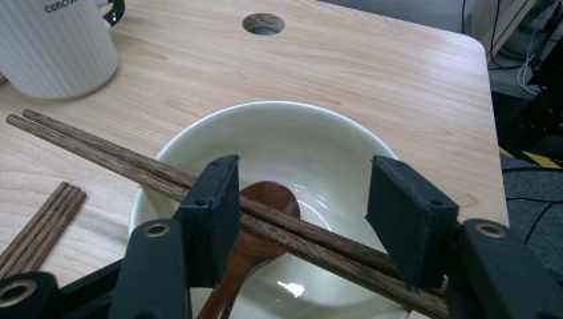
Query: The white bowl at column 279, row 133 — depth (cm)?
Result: 16.5 cm.
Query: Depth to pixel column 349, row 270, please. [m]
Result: 0.086 m.
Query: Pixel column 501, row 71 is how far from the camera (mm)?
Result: 1338 mm.
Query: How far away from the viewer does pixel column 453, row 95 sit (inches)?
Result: 10.9 in.
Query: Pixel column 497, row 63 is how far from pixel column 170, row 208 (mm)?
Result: 1719 mm.
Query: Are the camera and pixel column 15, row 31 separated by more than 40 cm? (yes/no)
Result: No.
